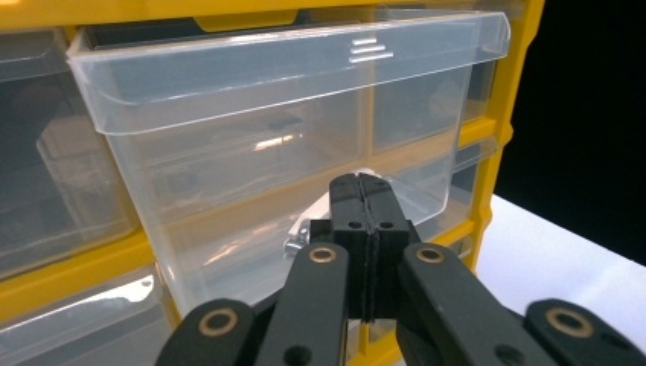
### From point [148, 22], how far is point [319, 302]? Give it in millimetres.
109 millimetres.

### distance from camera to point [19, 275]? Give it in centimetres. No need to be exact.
13 centimetres.

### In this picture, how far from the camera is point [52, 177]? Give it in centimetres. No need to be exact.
12 centimetres.

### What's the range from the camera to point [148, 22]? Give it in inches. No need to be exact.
4 inches.

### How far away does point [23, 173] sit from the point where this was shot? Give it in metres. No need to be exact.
0.11 metres.

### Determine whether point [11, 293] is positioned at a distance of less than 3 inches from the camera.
No.

